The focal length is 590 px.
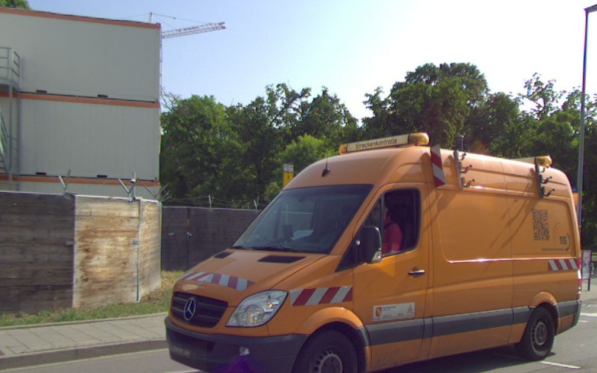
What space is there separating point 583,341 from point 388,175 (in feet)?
16.2

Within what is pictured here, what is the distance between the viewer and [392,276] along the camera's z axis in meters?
5.83

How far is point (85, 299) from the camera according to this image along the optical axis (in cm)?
1095

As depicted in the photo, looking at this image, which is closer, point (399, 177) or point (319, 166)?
point (399, 177)

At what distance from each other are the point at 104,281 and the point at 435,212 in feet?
24.1

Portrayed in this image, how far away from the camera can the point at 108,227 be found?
37.4 ft

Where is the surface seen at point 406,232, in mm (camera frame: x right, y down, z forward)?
(1166, 487, 6321)

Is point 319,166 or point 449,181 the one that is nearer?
point 449,181

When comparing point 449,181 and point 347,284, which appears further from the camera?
point 449,181

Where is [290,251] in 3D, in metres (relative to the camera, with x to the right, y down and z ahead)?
(-0.07, 0.61, 5.68)

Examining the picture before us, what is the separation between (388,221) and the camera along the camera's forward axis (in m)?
6.47

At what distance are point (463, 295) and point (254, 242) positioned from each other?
2440 millimetres

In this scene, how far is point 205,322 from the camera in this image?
5.52 meters

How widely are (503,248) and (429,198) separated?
139cm

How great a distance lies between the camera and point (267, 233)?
6.83 m

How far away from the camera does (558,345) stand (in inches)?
329

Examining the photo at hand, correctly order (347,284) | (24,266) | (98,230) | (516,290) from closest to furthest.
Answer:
(347,284) → (516,290) → (24,266) → (98,230)

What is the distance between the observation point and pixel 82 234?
429 inches

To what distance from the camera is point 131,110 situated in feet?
72.1

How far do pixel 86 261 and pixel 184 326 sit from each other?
18.9 ft

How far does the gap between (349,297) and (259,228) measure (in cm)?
181

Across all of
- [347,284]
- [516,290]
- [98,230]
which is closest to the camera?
[347,284]

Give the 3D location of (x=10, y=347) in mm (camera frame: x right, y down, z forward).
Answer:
(-3597, 1946, 7276)
